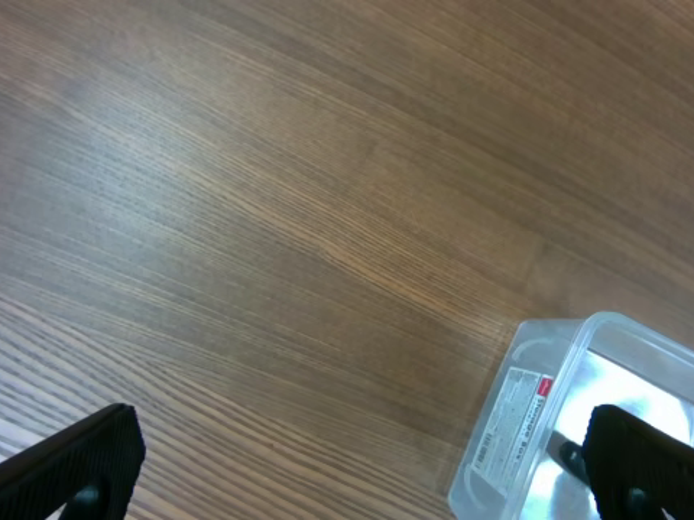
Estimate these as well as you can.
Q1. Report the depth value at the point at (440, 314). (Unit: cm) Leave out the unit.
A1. 36.7

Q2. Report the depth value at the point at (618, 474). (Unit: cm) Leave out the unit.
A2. 8.1

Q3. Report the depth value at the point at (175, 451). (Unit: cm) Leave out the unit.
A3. 33.0

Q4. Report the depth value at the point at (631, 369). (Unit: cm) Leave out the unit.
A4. 39.3

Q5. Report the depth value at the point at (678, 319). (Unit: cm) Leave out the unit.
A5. 40.4

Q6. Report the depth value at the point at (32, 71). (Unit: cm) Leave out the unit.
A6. 32.7

